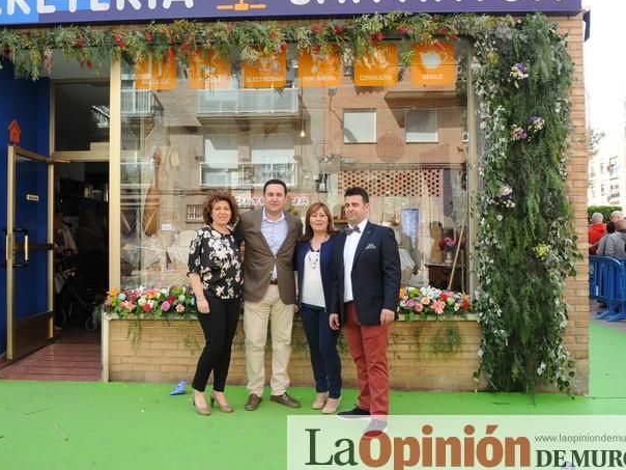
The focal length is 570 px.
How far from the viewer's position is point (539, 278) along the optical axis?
5271mm

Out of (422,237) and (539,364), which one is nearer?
(539,364)

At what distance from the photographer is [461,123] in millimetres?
5896

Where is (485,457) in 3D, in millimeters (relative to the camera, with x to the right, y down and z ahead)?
(1160, 1497, 3991)

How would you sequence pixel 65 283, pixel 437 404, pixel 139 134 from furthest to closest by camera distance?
pixel 65 283 > pixel 139 134 > pixel 437 404

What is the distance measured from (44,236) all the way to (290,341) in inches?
151

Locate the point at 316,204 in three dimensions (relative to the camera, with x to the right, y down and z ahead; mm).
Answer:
(27, -254, 4824)

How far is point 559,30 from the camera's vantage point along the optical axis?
544cm

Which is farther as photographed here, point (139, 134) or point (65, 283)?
point (65, 283)

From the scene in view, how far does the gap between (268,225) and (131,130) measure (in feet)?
7.03

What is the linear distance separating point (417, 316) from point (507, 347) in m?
0.83

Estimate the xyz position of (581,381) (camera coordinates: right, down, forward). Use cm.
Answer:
(246, 134, 547)

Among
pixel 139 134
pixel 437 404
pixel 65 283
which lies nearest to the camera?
pixel 437 404

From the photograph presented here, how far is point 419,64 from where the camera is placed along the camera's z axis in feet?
19.1

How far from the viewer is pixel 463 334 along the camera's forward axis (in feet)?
18.0

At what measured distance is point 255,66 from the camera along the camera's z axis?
5853mm

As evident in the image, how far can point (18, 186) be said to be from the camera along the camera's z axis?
629cm

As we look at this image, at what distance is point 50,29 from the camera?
5.41m

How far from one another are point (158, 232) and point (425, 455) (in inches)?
143

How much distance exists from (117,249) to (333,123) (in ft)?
8.75

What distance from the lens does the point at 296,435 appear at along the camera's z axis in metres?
4.30

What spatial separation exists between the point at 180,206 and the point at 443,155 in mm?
2879
